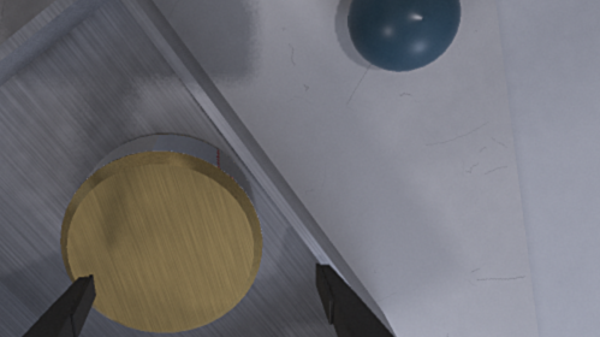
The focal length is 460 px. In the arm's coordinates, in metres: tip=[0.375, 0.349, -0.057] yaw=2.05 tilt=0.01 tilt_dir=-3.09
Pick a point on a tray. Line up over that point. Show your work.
Tray: pixel (11, 185)
Spot straight below the gripper: (206, 255)
Gap right in the picture ~ -0.091 m
Gap up in the picture ~ 0.022 m
Picture right, in the arm's axes = (cos(yaw), sin(yaw)) = (cos(2.05), sin(2.05)) = (-0.461, 0.887)
Picture up, in the arm's axes = (-sin(yaw), cos(yaw)) = (-0.887, -0.461)
Move = gap right * picture right + gap up * picture up = -0.091 * (-0.461, 0.887) + 0.022 * (-0.887, -0.461) = (0.022, -0.091) m
Goal = tip + move = (0.375, 0.349) + (0.022, -0.091) = (0.397, 0.258) m
Length of the move = sqrt(0.022**2 + (-0.091)**2) = 0.094 m
Lined up already (within 0.02 m)? 0.094 >= 0.02, so no
